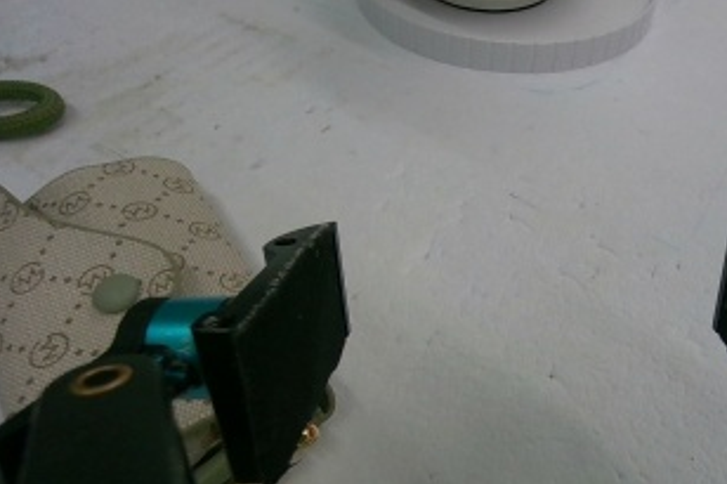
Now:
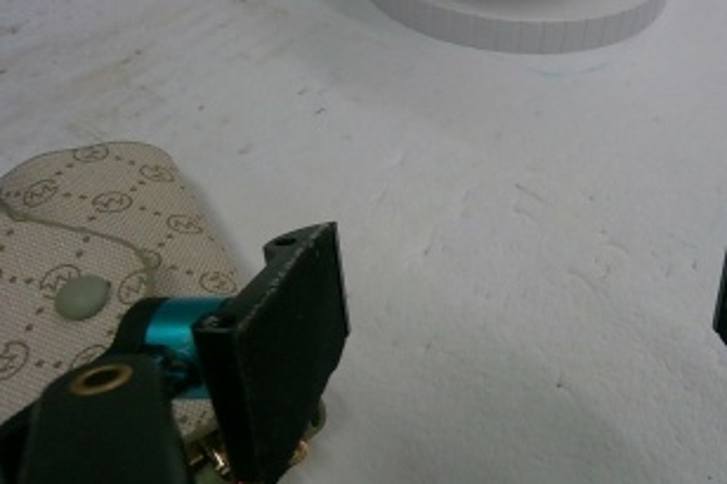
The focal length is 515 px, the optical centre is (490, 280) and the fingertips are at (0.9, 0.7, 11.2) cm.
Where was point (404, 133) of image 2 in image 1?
[405, 148]
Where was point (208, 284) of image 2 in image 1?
[228, 283]
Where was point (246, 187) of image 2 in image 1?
[259, 198]
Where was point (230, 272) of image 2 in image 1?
[246, 274]
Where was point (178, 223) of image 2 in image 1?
[198, 229]
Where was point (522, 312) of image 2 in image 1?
[517, 310]
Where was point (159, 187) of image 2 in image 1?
[181, 198]
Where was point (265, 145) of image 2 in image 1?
[276, 160]
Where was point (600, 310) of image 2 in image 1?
[590, 307]
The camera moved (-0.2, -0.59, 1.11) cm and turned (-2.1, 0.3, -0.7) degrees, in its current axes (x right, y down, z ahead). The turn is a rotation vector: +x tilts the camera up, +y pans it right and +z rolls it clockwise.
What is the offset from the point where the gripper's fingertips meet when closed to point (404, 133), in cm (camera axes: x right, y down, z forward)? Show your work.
In image 1: (405, 148)
Lens distortion: small
Corrected for the turn = (405, 148) rotated by (2.1, -0.3, 0.7) degrees = (403, 126)
Shift in y = 126 - 133 = -7 px, too small to triangulate
Depth by eye ≈ 19.2 cm
Right of the camera = (x - centre x) × depth / focal length = (404 - 490) × 19.2 / 515 = -3.2 cm
Down from the camera = (y - centre y) × depth / focal length = (133 - 280) × 19.2 / 515 = -5.5 cm
Offset = (right, down, depth) - fingertips = (-3.2, -5.5, 19.2) - (0.9, 0.7, 11.2) = (-4.1, -6.2, 8.0) cm
Between the fingers? no
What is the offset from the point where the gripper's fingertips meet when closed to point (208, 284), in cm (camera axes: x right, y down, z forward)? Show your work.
In image 1: (228, 283)
Lens distortion: small
Corrected for the turn = (228, 283) rotated by (2.1, -0.3, 0.7) degrees = (225, 261)
Shift in y = 261 - 284 = -23 px
Pixels from centre = 261 - 280 = -19 px
Depth = (focal length × move down - pixels from centre × move ahead) / shift = (515 × (-0.59) - (-19) × 1.11) / (-23) = (-303.85 - (-21.09)) / (-23) = -282.76 / (-23) = 12.3 cm
Right of the camera = (x - centre x) × depth / focal length = (208 - 490) × 12.3 / 515 = -6.7 cm
Down from the camera = (y - centre y) × depth / focal length = (284 - 280) × 12.3 / 515 = 0.1 cm
Offset = (right, down, depth) - fingertips = (-6.7, 0.1, 12.3) - (0.9, 0.7, 11.2) = (-7.6, -0.6, 1.1) cm
Between the fingers? no
